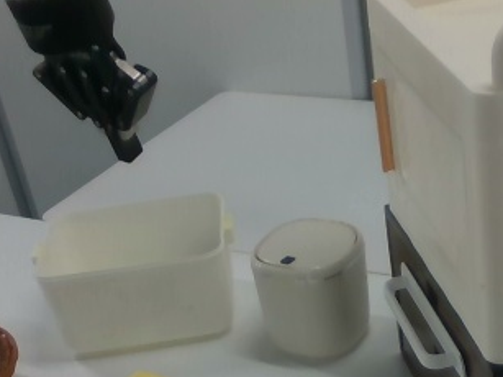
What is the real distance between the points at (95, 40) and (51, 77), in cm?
9.0
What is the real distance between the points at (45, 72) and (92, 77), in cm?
7.0
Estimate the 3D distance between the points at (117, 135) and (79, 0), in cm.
13.6
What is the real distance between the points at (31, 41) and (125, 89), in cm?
8.0
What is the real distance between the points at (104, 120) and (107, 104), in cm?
3.0
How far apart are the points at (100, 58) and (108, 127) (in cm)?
7.9
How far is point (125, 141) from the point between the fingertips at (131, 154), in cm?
2.5
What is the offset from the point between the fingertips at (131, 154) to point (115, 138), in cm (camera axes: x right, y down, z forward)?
-0.9, -1.0, -2.7
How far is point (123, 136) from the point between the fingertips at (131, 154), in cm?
3.1
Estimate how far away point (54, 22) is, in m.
0.768
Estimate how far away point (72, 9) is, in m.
0.768
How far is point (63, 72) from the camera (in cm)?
83.1
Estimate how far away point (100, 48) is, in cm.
79.7
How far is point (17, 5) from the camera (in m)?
0.772
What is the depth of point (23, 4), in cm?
77.2
